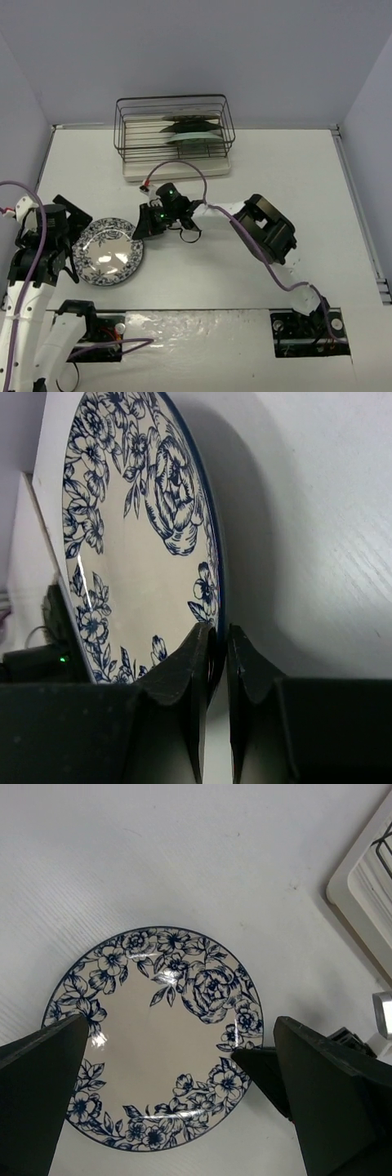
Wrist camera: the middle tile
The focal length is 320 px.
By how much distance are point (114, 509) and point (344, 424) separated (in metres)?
0.171

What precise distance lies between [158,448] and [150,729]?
6.26 inches

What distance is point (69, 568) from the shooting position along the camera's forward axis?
0.291m

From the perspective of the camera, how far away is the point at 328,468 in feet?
0.336

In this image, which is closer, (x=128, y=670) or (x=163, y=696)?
(x=163, y=696)

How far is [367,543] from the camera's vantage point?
94 mm

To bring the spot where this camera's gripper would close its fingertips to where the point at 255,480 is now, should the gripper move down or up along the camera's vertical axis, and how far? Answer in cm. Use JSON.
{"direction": "up", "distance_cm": 6.4}

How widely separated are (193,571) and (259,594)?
1.57 inches

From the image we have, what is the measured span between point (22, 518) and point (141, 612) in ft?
1.236

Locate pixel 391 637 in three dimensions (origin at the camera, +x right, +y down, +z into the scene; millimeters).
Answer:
(58, 15, 92)

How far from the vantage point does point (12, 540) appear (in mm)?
566

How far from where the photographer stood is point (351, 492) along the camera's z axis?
0.318 feet

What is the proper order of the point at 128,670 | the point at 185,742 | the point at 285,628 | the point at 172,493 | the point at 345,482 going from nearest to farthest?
the point at 185,742 < the point at 345,482 < the point at 285,628 < the point at 172,493 < the point at 128,670

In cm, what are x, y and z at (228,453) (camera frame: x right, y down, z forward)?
(1.4, -5.9, 14.0)

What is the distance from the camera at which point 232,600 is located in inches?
5.86

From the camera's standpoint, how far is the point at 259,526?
0.130m

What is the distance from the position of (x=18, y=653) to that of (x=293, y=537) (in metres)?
0.345

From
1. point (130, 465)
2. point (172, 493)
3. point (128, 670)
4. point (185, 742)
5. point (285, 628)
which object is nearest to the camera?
point (185, 742)

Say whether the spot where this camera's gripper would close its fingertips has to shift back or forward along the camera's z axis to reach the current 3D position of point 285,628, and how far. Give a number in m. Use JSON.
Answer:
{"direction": "back", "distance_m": 0.024}

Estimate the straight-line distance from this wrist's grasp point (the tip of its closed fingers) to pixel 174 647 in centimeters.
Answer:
4.5

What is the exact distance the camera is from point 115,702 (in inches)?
1.36

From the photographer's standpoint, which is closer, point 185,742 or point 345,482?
point 185,742

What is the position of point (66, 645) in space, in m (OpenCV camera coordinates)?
(-0.148, 0.066, 0.377)

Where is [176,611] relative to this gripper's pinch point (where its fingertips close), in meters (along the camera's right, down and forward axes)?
(-0.020, -0.007, 0.029)

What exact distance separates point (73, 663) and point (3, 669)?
0.065m

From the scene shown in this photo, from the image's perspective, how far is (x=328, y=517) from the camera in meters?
0.104

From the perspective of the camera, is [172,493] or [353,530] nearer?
[353,530]
